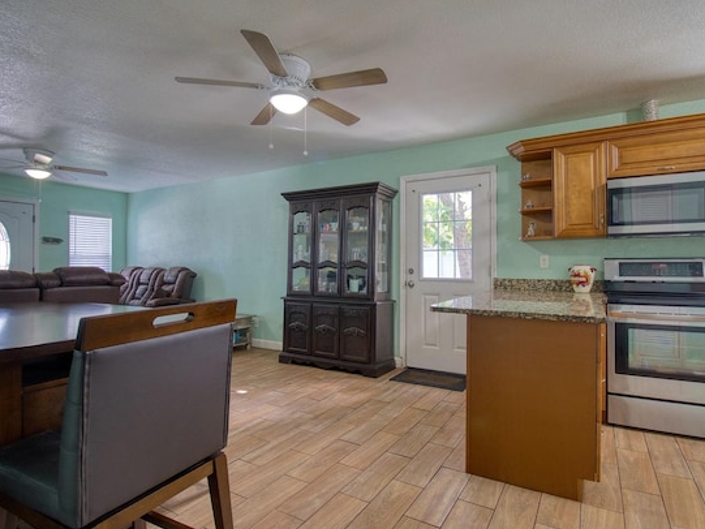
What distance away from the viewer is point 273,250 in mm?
5260

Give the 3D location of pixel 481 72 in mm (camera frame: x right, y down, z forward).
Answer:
(866, -1288, 2541)

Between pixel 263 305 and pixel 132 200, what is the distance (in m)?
3.67

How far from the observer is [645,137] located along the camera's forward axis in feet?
9.17

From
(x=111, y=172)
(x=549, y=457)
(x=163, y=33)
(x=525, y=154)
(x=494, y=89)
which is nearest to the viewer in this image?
(x=549, y=457)

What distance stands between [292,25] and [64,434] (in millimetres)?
2088

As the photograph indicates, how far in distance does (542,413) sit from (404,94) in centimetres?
233

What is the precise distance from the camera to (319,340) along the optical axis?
4227 mm

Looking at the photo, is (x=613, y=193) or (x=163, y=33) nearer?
(x=163, y=33)

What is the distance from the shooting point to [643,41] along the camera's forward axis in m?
2.15

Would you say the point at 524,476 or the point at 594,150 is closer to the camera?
the point at 524,476

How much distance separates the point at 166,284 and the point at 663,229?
19.4 ft

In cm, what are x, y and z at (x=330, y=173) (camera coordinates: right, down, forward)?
(-27, -112, 478)

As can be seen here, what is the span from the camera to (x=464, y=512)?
1759mm

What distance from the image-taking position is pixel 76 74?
273cm

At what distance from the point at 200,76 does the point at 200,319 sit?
7.36 feet

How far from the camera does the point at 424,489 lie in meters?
1.95

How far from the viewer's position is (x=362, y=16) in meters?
2.00

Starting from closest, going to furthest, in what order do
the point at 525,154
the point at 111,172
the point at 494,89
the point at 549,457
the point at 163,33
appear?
1. the point at 549,457
2. the point at 163,33
3. the point at 494,89
4. the point at 525,154
5. the point at 111,172

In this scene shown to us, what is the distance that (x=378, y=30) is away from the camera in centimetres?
212

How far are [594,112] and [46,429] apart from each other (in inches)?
159

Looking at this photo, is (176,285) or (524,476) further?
(176,285)

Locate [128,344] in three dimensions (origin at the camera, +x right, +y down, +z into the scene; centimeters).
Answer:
(-52, 19, 93)
